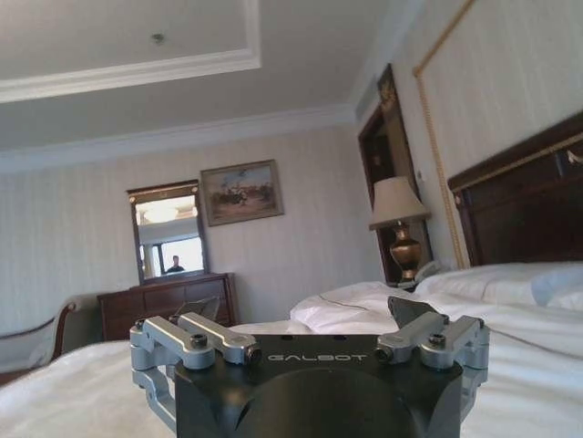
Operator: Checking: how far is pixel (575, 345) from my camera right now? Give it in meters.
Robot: 0.443 m
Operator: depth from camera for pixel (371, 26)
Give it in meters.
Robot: 2.662 m
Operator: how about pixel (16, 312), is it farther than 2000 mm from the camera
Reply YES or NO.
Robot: YES
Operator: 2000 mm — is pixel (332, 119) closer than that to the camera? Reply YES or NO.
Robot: NO
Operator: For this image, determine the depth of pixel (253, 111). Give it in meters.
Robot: 3.687 m
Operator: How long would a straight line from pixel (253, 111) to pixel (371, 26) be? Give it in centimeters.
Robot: 145.4 cm
